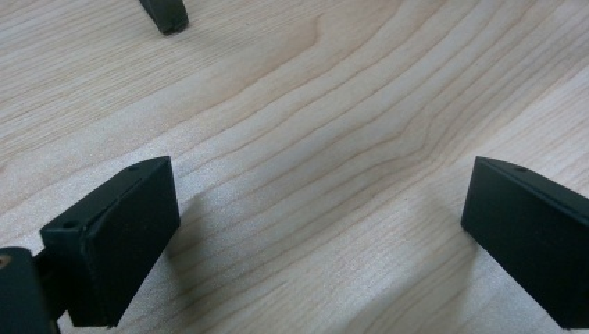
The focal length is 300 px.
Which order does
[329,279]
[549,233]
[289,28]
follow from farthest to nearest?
[289,28] > [329,279] > [549,233]

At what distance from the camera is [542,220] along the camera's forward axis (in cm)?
7.2

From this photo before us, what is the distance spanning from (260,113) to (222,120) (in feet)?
0.061

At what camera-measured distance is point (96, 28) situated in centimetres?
17.0

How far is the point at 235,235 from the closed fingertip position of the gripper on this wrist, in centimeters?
3.7

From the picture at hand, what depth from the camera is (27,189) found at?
0.132 metres

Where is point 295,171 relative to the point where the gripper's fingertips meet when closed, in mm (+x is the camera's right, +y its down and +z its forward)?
(-9, -5, 24)

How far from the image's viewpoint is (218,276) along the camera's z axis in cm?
12.2

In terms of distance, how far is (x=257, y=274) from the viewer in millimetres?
123

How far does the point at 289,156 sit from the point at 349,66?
0.060 m

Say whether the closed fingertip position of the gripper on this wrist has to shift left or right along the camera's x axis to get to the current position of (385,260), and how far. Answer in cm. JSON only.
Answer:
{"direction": "right", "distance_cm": 2.9}

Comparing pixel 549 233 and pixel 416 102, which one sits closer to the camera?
pixel 549 233

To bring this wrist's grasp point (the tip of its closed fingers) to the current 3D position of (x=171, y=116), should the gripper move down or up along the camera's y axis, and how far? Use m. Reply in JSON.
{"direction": "up", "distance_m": 0.033}

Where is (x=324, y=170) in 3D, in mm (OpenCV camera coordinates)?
(14, 1, 138)

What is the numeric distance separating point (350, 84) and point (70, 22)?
16.3 centimetres

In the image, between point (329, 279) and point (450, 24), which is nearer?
point (329, 279)

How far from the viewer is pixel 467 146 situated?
0.477ft

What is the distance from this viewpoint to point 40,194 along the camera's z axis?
0.129 meters

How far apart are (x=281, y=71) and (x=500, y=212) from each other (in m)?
0.116

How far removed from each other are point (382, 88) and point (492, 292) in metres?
0.102

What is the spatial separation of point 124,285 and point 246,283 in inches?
2.26

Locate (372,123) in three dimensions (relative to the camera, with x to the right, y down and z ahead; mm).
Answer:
(38, -22, 147)

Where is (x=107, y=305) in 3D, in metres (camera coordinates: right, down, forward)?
(-0.041, 0.030, 0.066)

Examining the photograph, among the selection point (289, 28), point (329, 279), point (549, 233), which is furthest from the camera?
point (289, 28)

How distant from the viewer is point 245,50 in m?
0.164

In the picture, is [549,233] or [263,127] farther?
[263,127]

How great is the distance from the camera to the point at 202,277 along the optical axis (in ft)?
0.400
